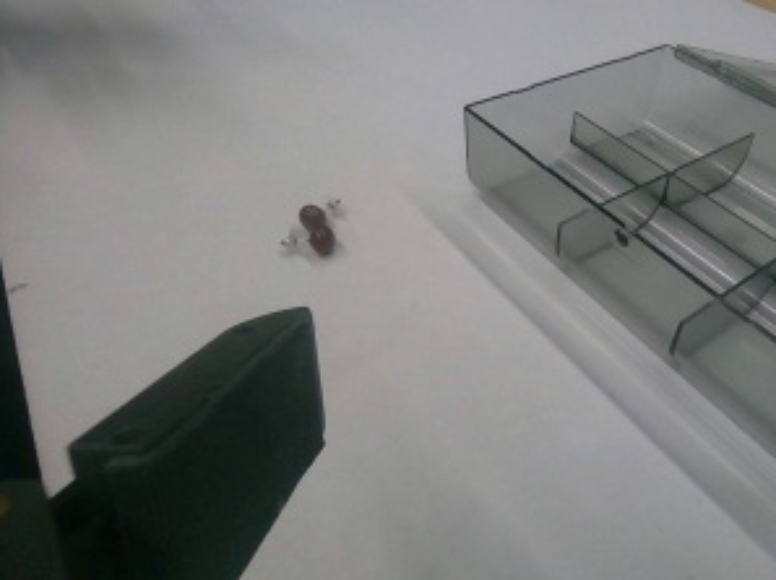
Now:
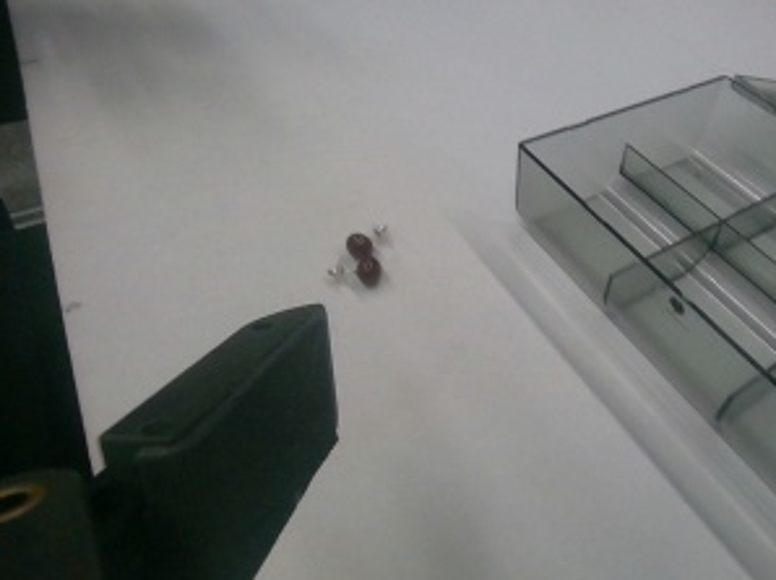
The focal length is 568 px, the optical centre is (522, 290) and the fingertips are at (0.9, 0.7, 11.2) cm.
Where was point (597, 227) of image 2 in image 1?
[544, 176]
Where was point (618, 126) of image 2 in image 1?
[564, 91]
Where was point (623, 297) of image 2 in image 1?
[579, 252]
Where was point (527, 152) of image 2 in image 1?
[473, 113]
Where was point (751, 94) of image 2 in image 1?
[692, 59]
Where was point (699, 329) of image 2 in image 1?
[648, 262]
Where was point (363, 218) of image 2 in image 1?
[317, 193]
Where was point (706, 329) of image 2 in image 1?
[658, 261]
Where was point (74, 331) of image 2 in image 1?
[18, 311]
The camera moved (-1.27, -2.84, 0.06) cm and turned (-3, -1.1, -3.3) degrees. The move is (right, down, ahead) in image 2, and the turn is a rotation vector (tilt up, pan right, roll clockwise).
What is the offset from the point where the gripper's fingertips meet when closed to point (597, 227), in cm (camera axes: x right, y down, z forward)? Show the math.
Match in image 1: (544, 176)
Lens distortion: small
Without the rotation = (544, 176) rotated by (3, 1.1, 3.3) degrees = (563, 146)
Shift in y = 146 - 227 = -81 px
Pixels from centre = 146 - 290 = -144 px
Depth = (focal length · move down - pixels from centre · move ahead) / shift = (568 · (-2.84) - (-144) · 0.06) / (-81) = (-1613.12 - (-8.64)) / (-81) = -1604.48 / (-81) = 19.8 cm
Right of the camera = (x - centre x) · depth / focal length = (597 - 522) · 19.8 / 568 = 2.6 cm
Down from the camera = (y - centre y) · depth / focal length = (227 - 290) · 19.8 / 568 = -2.2 cm
Offset = (right, down, depth) - fingertips = (2.6, -2.2, 19.8) - (0.9, 0.7, 11.2) = (1.7, -2.9, 8.6) cm
Would the fingertips close on that exact spot? no
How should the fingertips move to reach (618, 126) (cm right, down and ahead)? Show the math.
Match in image 1: (564, 91)
Lens distortion: small
Without the rotation = (564, 91) rotated by (3, 1.1, 3.3) degrees = (588, 60)
Shift in y = 60 - 126 = -66 px
Pixels from centre = 60 - 290 = -230 px
Depth = (focal length · move down - pixels from centre · move ahead) / shift = (568 · (-2.84) - (-230) · 0.06) / (-66) = (-1613.12 - (-13.8)) / (-66) = -1599.32 / (-66) = 24.2 cm
Right of the camera = (x - centre x) · depth / focal length = (618 - 522) · 24.2 / 568 = 4.1 cm
Down from the camera = (y - centre y) · depth / focal length = (126 - 290) · 24.2 / 568 = -7.0 cm
Offset = (right, down, depth) - fingertips = (4.1, -7.0, 24.2) - (0.9, 0.7, 11.2) = (3.2, -7.7, 13.0) cm
Would the fingertips close on that exact spot? no
